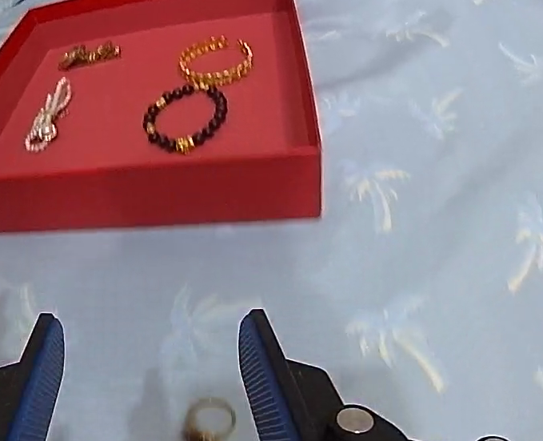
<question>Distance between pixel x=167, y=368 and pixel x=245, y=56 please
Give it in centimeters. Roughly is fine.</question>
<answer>26cm.</answer>
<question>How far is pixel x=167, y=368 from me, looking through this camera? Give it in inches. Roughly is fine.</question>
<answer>8in.</answer>
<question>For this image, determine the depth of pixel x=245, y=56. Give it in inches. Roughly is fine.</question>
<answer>15in.</answer>
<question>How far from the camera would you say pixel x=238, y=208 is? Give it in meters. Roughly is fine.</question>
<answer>0.26m.</answer>
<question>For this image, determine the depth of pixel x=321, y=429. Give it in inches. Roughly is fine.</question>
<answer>3in.</answer>
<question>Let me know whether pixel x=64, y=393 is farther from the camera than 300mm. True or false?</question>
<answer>False.</answer>
